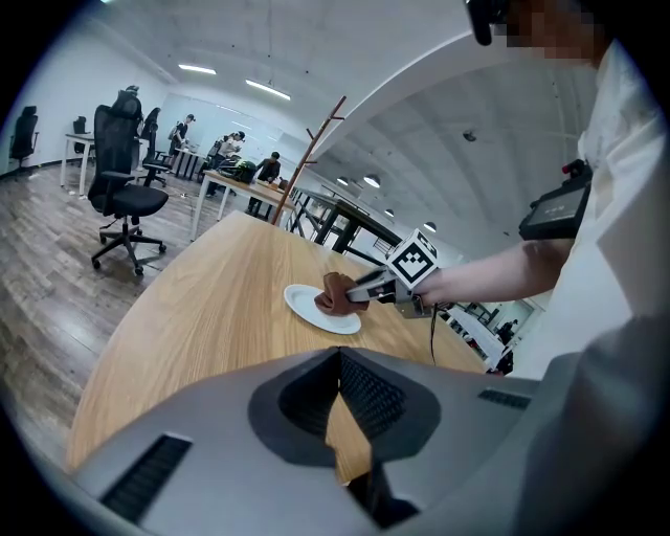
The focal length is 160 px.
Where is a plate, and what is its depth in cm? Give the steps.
Position in the image: (314, 312)
Opposite edges: (286, 287), (353, 333)
Apparent size = sqrt((353 - 286)^2 + (333 - 287)^2) = 81 px
Actual size: about 16.6 cm
Distance from the camera = focal length * actual size / apparent size = 160 * 16.6 / 81 = 32.8 cm
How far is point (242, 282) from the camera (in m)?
0.272
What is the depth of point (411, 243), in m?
0.254
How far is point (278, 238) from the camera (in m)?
0.577
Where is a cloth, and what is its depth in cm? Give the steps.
Position in the image: (337, 294)
Opposite edges: (336, 315), (351, 278)
Apparent size = sqrt((351 - 336)^2 + (315 - 278)^2) = 40 px
Actual size: about 8.7 cm
Distance from the camera = focal length * actual size / apparent size = 160 * 8.7 / 40 = 34.8 cm
